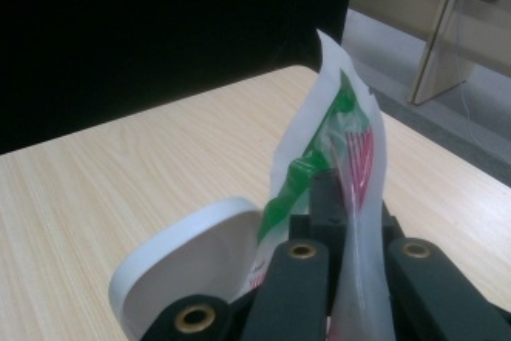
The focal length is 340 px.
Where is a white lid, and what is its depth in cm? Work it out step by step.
Pixel: (195, 259)
Endpoints: (111, 303), (255, 236)
Size in pixels = sqrt((255 - 111)**2 + (303 - 236)**2) = 159 px
Actual size ~ 6.4 cm
Depth = focal length * actual size / size in pixels = 340 * 6.4 / 159 = 13.7 cm
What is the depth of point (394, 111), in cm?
175.1
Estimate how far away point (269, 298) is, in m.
0.057
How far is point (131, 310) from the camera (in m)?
0.124
